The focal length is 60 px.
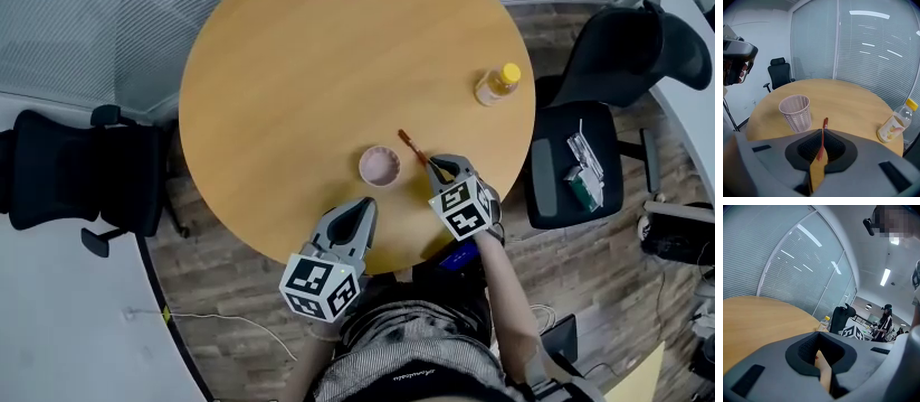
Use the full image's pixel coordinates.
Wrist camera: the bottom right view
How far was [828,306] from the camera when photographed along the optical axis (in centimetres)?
167.0

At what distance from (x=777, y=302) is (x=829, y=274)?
1087 mm

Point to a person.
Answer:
(885, 322)

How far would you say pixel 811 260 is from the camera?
2.607 feet

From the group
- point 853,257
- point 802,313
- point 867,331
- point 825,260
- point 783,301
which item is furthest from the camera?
point 853,257

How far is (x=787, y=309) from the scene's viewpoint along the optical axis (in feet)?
1.952

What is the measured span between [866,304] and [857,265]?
307.6 centimetres

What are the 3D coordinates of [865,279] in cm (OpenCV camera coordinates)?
(272.8, -149.5, 302.8)

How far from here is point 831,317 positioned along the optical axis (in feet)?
7.080

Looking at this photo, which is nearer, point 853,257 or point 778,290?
point 778,290

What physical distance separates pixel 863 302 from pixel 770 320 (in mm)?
5050

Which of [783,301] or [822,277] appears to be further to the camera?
[822,277]

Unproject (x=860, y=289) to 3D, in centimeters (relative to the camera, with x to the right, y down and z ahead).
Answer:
(247.1, -92.0, 330.9)

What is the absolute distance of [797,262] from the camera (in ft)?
2.205

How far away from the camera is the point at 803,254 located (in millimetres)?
667

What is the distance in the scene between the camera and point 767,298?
0.560 m

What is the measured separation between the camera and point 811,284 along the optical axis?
0.999m

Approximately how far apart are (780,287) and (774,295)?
0.147 m
